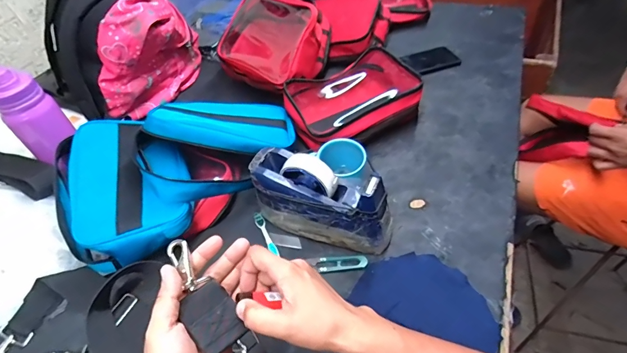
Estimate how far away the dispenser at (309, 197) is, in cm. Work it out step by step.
Endpoints: (252, 178), (392, 221)
Physical span ≈ 21.5 cm
Span in pixels = sqrt((392 - 252)^2 + (221 - 178)^2) = 146 px
Focal length ≈ 360 px
Depth = focal length * physical span / span in pixels = 360 * 21.5 / 146 = 53.0 cm
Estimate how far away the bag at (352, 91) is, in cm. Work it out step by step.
Endpoints: (295, 126), (420, 76)
Physical span ≈ 26.2 cm
Span in pixels = sqrt((420 - 295)^2 + (126 - 76)^2) = 135 px
Depth = focal length * physical span / span in pixels = 360 * 26.2 / 135 = 69.9 cm
